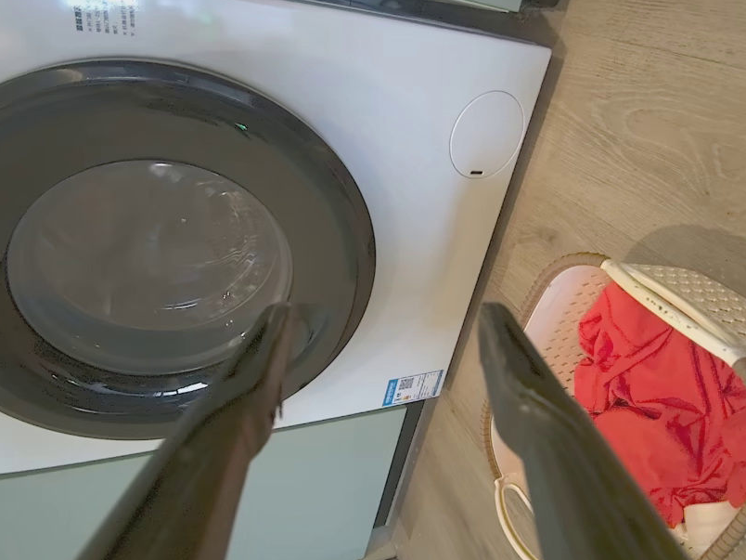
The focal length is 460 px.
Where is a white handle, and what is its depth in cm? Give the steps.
Position in the image: (686, 318)
Edge pixels: (606, 261), (740, 355)
Apparent span = √((740 - 606)² + (355 - 261)²) = 164 px
Real span ≈ 10.8 cm
Distance from the camera = focal length × real span / apparent span = 460 × 10.8 / 164 = 30.3 cm
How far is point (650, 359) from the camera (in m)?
0.407
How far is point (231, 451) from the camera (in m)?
0.077
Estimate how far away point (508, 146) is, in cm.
61.4
